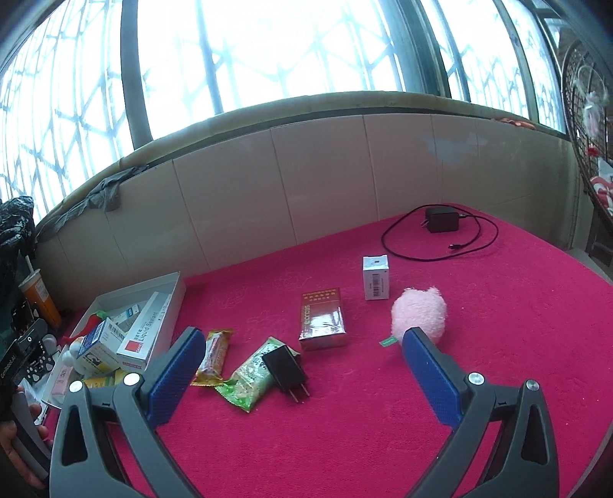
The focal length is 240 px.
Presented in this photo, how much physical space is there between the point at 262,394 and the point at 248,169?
383 mm

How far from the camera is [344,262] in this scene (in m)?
0.408

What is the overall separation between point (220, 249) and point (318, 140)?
0.984 feet

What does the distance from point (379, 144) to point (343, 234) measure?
8.61 inches

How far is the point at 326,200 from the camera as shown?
0.484m

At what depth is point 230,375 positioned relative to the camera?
0.240 m

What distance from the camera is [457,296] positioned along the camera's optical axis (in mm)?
266

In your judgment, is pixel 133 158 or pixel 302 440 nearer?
pixel 302 440

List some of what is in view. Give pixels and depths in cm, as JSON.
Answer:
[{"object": "snack bar", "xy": [213, 356], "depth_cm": 24.2}, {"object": "red box", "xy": [322, 318], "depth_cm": 26.8}, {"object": "black plug adapter", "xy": [285, 369], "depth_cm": 21.0}, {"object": "pink plush", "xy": [419, 315], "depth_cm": 20.7}, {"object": "white box", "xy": [376, 277], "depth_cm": 28.7}, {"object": "green snack packet", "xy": [249, 377], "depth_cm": 22.3}]

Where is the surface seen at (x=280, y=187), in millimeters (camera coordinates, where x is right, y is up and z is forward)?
(-45, 144, 452)

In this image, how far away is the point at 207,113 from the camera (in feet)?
1.656

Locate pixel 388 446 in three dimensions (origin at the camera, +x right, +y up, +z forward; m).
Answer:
(0.070, -0.153, 0.139)

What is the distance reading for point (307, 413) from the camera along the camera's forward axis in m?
0.187

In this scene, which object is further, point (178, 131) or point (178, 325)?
point (178, 131)

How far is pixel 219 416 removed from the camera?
0.194m

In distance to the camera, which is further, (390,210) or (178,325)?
(390,210)

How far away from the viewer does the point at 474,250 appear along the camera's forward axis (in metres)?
0.324

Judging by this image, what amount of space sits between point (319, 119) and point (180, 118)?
40.2 centimetres
